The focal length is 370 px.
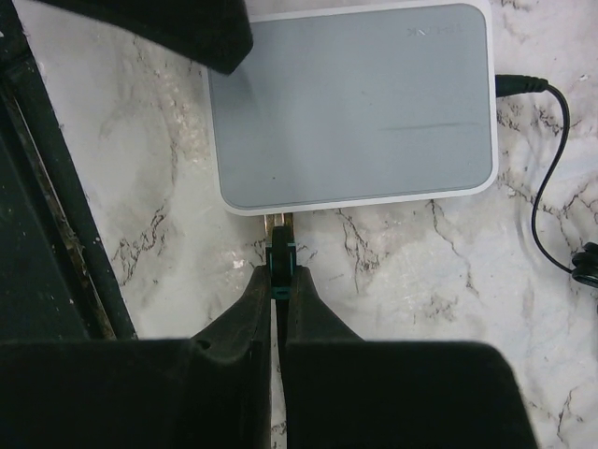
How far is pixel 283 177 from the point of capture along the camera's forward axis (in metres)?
0.136

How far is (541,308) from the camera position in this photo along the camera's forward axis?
17.1 cm

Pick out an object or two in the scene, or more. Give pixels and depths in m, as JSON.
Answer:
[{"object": "plug", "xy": [281, 255], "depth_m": 0.140}, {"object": "black power lead", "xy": [565, 119], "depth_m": 0.154}, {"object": "switch", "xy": [350, 103], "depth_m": 0.131}]

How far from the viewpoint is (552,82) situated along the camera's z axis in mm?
152

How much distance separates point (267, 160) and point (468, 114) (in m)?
0.075

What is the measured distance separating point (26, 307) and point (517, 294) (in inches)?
9.04

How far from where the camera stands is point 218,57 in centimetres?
9.1

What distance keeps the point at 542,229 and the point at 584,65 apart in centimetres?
7.0

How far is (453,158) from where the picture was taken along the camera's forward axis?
0.443ft

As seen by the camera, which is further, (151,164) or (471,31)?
(151,164)

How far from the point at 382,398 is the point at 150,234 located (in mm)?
152

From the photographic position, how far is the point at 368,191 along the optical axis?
137 millimetres

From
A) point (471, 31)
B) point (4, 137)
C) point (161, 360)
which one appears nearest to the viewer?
point (161, 360)

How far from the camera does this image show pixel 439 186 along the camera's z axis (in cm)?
13.7

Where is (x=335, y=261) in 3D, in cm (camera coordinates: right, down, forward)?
(1.6, 1.6, 16.6)

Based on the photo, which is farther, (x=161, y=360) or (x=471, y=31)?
(x=471, y=31)

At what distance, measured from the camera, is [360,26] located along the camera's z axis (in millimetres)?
126

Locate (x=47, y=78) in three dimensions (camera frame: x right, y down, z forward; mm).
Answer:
(-105, -61, 150)
